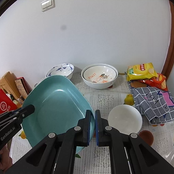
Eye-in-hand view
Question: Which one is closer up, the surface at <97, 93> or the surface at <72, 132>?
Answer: The surface at <72, 132>

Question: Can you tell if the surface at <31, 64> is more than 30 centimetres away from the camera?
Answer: Yep

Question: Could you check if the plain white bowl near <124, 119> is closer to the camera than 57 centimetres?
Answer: Yep

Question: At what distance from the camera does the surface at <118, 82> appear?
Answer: Around 45.4 centimetres

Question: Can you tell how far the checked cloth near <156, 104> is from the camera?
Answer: Around 27.4 centimetres

